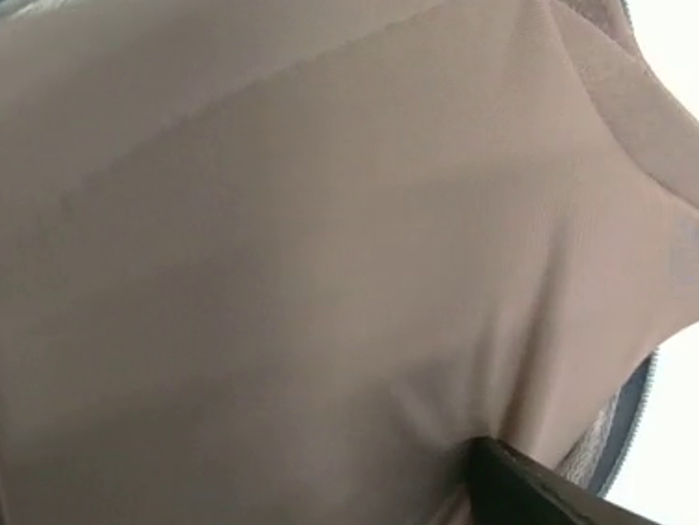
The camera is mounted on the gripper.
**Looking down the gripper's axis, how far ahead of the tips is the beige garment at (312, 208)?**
approximately 0.9 in

